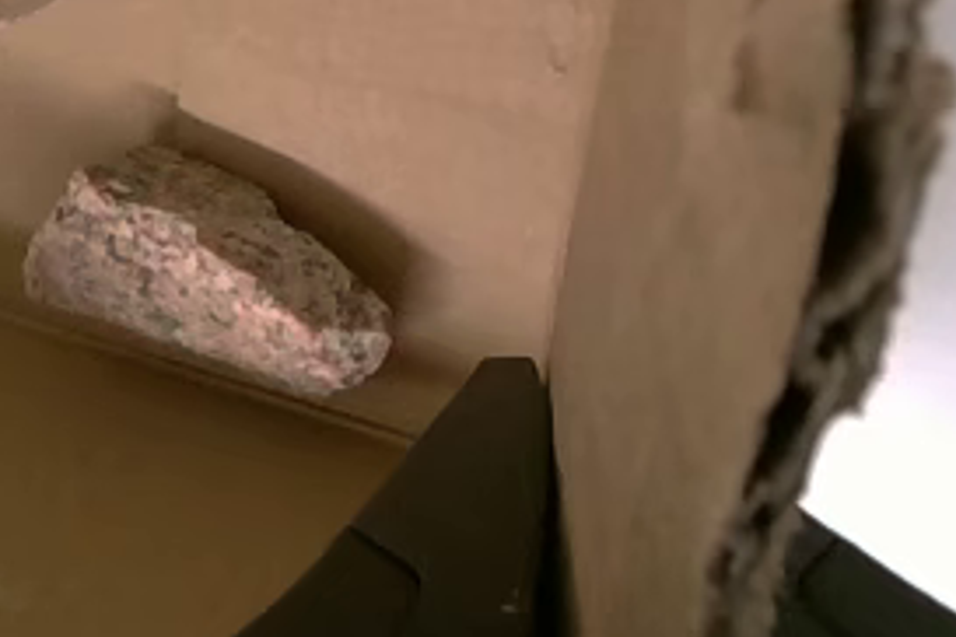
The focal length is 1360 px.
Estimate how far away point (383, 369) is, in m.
0.255
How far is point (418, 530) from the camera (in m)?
0.074
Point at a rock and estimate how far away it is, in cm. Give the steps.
Position in the image: (169, 250)
Opposite edges: (57, 207), (386, 325)
Size in pixels = √((386 − 57)² + (325 − 207)²) = 350 px
Real size ≈ 6.2 cm
Depth = focal length × real size ÷ size in pixels = 1360 × 6.2 ÷ 350 = 24.1 cm
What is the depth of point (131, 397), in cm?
26.8
